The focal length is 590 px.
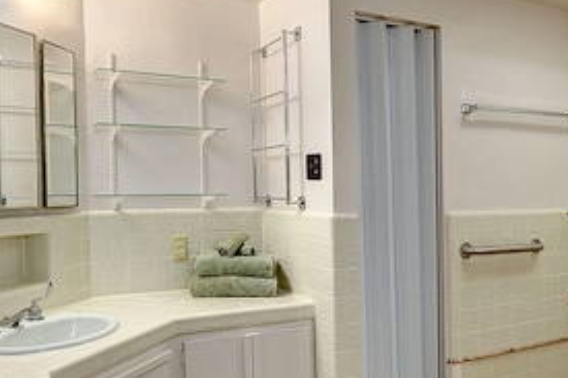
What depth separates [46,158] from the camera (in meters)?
2.46

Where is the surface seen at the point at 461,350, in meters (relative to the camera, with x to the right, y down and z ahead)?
(0.84, 0.76, 2.65)

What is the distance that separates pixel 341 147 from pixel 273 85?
2.00ft

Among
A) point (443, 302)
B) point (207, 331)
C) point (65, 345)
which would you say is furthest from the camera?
point (443, 302)

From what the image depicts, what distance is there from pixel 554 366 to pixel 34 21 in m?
2.85

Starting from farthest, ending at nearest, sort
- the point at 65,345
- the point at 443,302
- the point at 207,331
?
the point at 443,302
the point at 207,331
the point at 65,345

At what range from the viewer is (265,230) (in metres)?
2.92

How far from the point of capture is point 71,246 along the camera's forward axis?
8.42 feet

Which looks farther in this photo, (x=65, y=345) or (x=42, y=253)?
(x=42, y=253)

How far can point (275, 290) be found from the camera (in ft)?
8.48

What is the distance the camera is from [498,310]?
2757 millimetres

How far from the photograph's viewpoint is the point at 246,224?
9.56 ft

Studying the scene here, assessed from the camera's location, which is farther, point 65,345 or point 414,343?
point 414,343

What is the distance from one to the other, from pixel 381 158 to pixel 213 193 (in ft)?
2.66

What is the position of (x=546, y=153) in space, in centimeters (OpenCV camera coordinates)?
(135, -17, 298)

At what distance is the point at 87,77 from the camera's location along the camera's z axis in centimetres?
271

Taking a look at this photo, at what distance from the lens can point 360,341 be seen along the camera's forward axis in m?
2.37

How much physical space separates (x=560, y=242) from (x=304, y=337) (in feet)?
4.90

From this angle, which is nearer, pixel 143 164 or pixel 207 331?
pixel 207 331

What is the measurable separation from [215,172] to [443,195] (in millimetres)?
1074

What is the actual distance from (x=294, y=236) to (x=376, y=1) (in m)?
1.04

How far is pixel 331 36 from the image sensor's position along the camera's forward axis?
7.96ft

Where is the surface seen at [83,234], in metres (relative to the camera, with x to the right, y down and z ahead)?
(-0.85, 0.21, 2.63)
